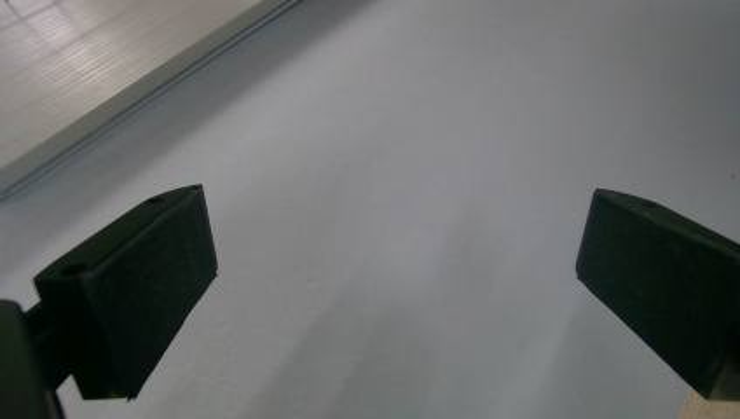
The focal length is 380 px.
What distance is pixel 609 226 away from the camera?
0.080 metres

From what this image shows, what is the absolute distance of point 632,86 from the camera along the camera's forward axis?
0.202 meters

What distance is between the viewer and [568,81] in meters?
0.207

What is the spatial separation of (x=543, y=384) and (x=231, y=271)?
0.404ft

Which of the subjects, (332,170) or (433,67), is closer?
(332,170)

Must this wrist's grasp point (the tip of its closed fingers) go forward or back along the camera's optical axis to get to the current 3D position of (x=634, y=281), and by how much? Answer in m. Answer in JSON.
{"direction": "back", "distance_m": 0.037}

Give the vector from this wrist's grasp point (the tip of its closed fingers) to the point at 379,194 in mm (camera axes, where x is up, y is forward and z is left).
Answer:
(9, 61, 6)

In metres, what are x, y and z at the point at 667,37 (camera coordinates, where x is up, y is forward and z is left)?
(0.102, 0.222, -0.176)

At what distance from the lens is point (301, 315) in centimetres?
14.4

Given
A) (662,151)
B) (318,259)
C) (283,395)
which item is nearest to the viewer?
(283,395)

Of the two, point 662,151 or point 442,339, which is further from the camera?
point 662,151

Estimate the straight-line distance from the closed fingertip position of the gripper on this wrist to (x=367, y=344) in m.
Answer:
0.054

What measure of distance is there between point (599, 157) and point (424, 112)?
0.284 feet

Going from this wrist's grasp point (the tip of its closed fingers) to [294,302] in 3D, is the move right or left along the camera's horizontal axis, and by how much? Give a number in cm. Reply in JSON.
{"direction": "left", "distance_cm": 3.9}

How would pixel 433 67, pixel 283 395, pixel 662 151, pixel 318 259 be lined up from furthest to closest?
1. pixel 433 67
2. pixel 662 151
3. pixel 318 259
4. pixel 283 395

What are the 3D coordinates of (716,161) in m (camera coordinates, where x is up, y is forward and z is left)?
(0.022, 0.173, -0.159)

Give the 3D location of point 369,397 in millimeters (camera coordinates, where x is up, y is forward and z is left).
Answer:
(-63, 128, 0)

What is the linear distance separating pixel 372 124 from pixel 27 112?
0.176m

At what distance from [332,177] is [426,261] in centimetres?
6.0

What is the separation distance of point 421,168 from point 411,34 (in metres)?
0.106

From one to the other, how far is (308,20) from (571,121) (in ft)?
0.570

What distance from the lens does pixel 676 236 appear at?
0.215ft

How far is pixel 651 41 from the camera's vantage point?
22.2 cm

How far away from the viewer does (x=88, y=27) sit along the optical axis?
0.232m

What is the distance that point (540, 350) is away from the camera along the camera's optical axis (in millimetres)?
133

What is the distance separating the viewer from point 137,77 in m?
0.202

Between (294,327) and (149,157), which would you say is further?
(149,157)
